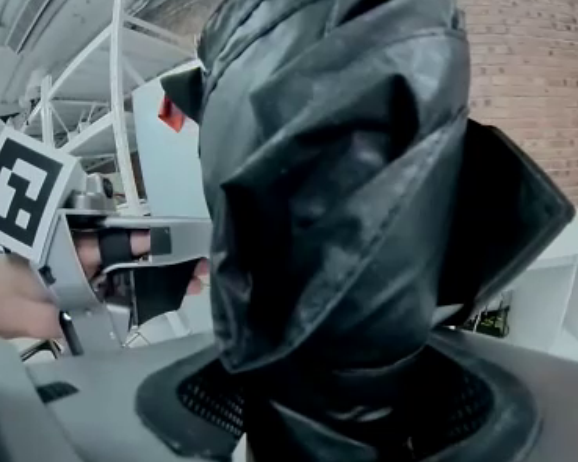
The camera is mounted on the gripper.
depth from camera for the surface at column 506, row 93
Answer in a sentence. The distance between the camera and the surface at column 506, row 93 comes out to 75.3 cm.
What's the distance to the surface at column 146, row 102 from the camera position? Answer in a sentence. Looking through the camera, the surface at column 146, row 102 is about 79.8 cm away.
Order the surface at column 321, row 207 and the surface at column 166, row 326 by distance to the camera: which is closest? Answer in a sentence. Looking at the surface at column 321, row 207 and the surface at column 166, row 326, the camera sits closer to the surface at column 321, row 207.
